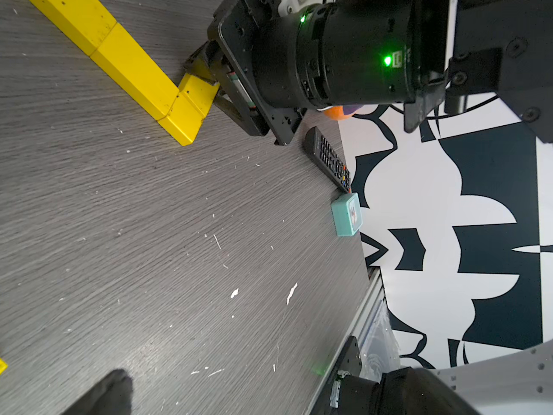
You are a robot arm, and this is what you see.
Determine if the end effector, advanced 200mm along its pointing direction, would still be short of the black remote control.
Yep
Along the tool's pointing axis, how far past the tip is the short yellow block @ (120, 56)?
Around 177mm
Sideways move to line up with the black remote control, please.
Right 90mm
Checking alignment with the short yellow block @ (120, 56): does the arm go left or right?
Left
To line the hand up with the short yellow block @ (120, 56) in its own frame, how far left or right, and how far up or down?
Left 104mm, up 96mm
